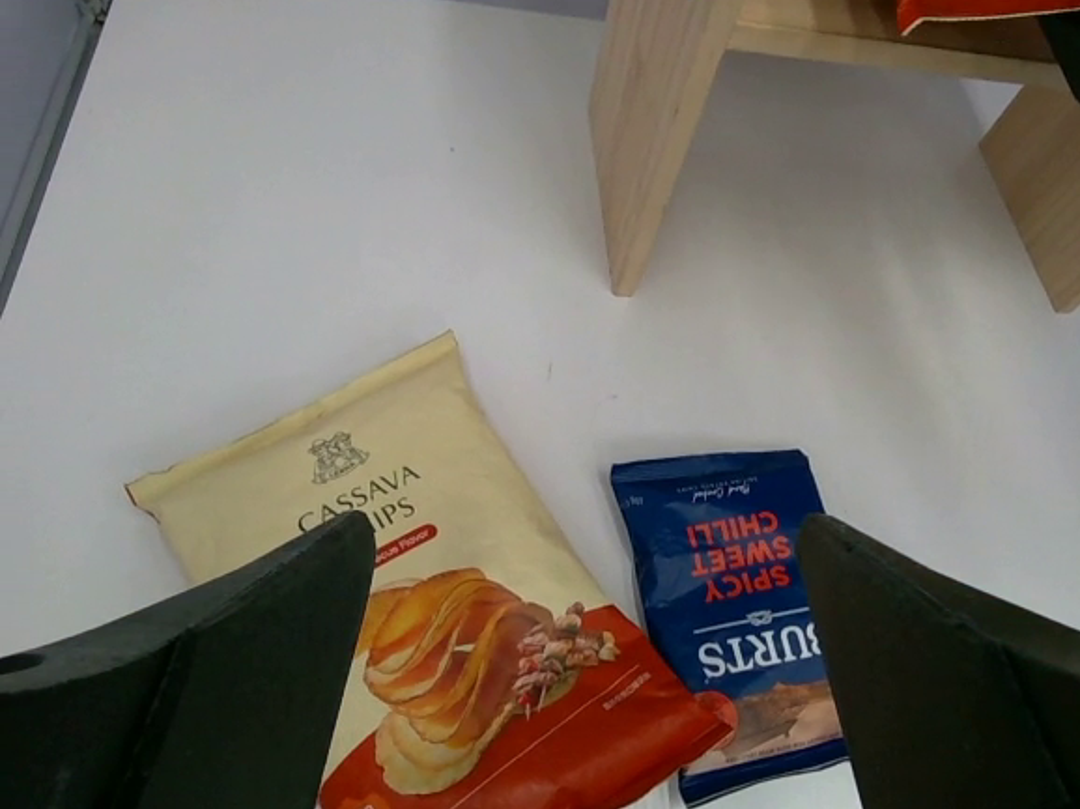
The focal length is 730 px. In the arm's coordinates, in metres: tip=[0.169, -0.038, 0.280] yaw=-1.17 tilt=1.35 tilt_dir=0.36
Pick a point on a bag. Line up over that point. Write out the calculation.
Bag: at (512, 710)
Spot straight below the gripper: (510, 701)
Offset right in the picture ~ 0.001 m
Offset up in the picture ~ -0.004 m
Picture right, in the arm's axes = (cos(yaw), sin(yaw)) = (cos(-1.17), sin(-1.17)) = (0.390, -0.921)
Picture up, in the arm's axes = (-sin(yaw), cos(yaw)) = (0.921, 0.390)
Move = offset right * picture right + offset up * picture up = 0.001 * (0.390, -0.921) + (-0.004) * (0.921, 0.390) = (-0.003, -0.002) m
New position = tip + move = (0.169, -0.038) + (-0.003, -0.002) = (0.166, -0.040) m
Length of the move = sqrt((-0.003)**2 + (-0.002)**2) = 0.004 m
Already lined up (within 0.02 m)? 0.004 < 0.02, so yes
